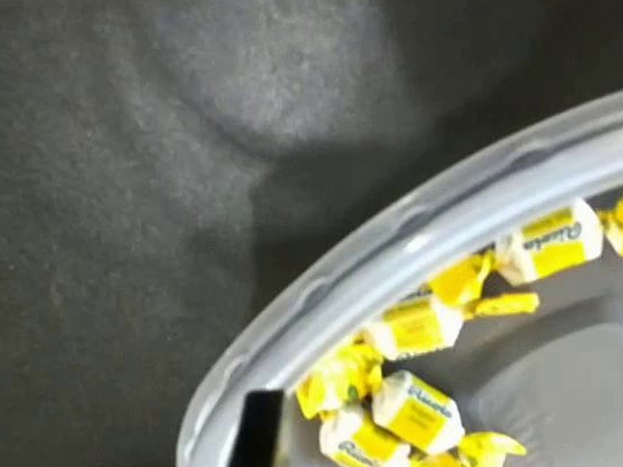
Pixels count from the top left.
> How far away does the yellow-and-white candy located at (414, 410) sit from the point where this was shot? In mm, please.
roughly 219 millimetres
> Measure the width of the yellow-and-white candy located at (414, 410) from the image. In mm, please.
roughly 16 millimetres
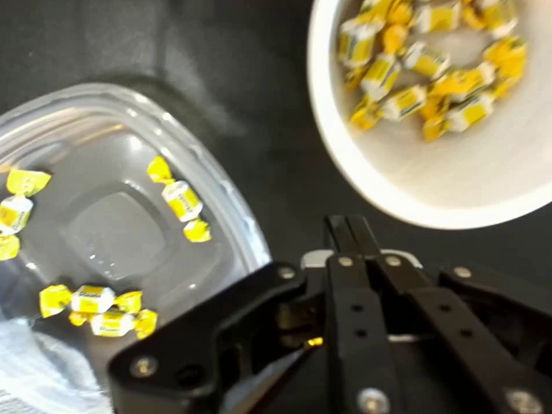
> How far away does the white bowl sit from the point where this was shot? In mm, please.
roughly 232 millimetres
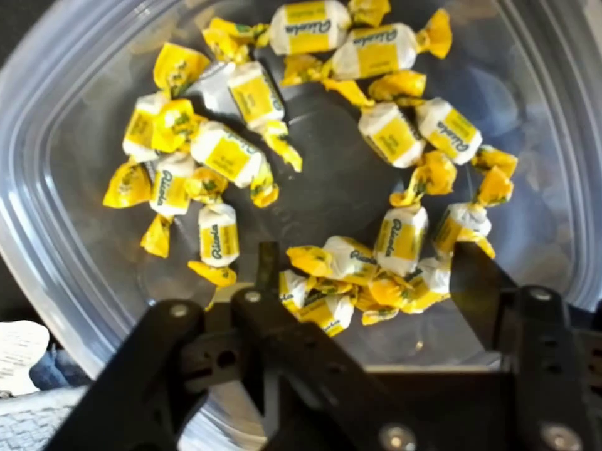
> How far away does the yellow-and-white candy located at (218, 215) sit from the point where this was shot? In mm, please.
roughly 174 millimetres
